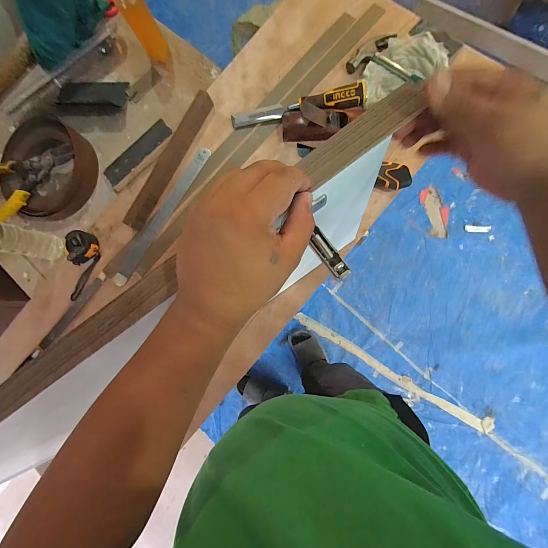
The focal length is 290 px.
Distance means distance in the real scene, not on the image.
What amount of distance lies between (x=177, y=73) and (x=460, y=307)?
1.296 meters

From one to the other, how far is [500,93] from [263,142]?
1.443 ft

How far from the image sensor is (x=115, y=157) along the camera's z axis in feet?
2.058

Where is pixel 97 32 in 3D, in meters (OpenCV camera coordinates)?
(-0.408, -0.559, 0.659)

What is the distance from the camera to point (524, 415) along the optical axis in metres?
1.119

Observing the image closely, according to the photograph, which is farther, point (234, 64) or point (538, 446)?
point (538, 446)

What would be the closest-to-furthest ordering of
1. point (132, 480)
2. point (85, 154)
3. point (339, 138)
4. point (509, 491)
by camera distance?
point (132, 480)
point (339, 138)
point (85, 154)
point (509, 491)

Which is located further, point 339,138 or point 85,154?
point 85,154

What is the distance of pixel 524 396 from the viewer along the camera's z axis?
1.115m

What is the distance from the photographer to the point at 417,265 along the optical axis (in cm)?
124.9

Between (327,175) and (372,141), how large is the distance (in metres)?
0.047

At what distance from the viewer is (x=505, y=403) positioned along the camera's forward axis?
45.02 inches

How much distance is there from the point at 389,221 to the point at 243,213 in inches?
49.11

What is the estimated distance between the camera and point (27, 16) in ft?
1.994

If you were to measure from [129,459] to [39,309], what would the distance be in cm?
58.8

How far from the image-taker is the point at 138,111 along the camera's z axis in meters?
0.637

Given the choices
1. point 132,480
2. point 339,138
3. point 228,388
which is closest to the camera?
point 132,480

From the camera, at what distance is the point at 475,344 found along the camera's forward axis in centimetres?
117.8

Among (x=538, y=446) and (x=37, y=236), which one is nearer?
(x=37, y=236)

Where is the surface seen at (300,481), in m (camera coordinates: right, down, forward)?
(0.021, 0.161, 0.221)

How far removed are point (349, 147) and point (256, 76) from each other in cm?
49.4

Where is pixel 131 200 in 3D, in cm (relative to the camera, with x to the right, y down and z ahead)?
(-30.3, -15.5, 60.6)

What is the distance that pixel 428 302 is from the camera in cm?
122.5
